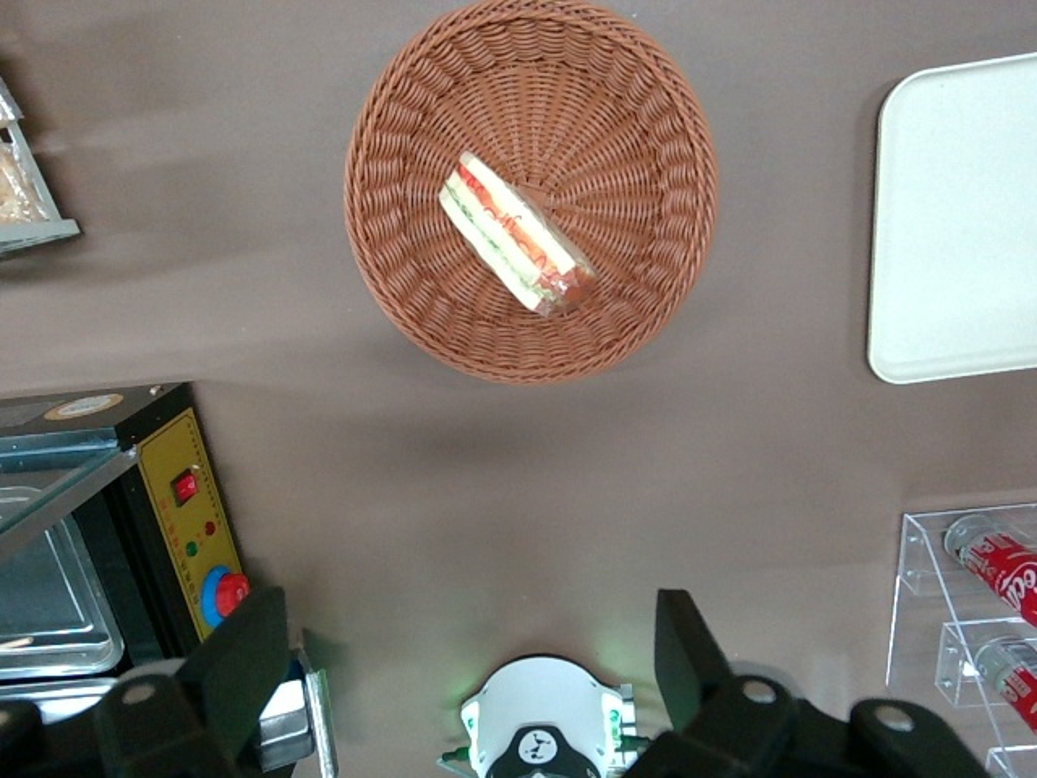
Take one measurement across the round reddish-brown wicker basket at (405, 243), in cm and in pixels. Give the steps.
Physical span ≈ 29.0 cm
Edge pixels: (344, 192), (716, 192)
Span in pixels = 716 - 344 = 372 px
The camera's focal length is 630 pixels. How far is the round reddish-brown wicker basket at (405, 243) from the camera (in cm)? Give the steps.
Distance from the camera = focal length * physical span / span in pixels = 630 * 29.0 / 372 = 49.1 cm
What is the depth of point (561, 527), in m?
0.657
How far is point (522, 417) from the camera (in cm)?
61.5
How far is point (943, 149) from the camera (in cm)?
52.2
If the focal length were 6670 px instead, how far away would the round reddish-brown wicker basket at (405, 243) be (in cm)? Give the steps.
Distance from the camera = focal length * physical span / span in pixels = 6670 * 29.0 / 372 = 520.0 cm
